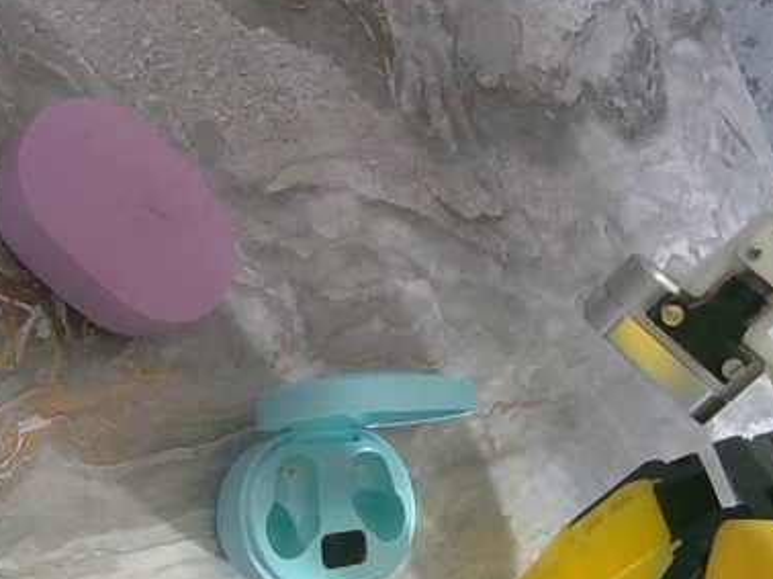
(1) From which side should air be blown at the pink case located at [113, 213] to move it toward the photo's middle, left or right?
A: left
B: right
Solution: A: left
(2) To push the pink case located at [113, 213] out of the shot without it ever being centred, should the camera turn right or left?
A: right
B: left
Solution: A: right
